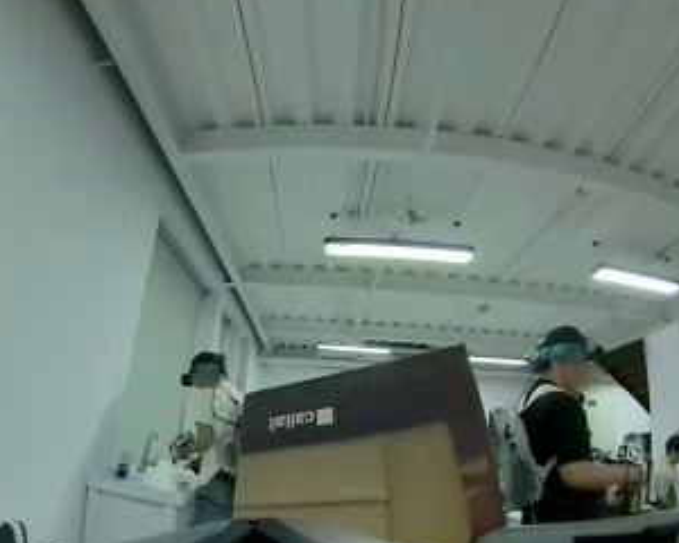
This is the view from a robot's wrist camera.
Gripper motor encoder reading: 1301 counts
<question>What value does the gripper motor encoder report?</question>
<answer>1301 counts</answer>
<question>Is the point at (376, 451) further away from the camera than pixel (349, 302)?</question>
<answer>no</answer>
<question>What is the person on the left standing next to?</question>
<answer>The person on the left is standing next to a white counter with a faucet.</answer>
<question>pixel (141, 141) further than 4 ft from cam</question>
<answer>yes</answer>
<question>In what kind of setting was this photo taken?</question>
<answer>An indoor room with white walls</answer>
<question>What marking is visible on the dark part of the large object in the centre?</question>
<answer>It bears white lettering, which appears upside down, beside a small white square logo.</answer>
<question>How far is it from pixel (121, 184) over to pixel (141, 141)?</question>
<answer>approximately 1.3 ft</answer>
<question>How far from the camera would you say pixel (87, 419) is?</question>
<answer>approximately 3.9 ft</answer>
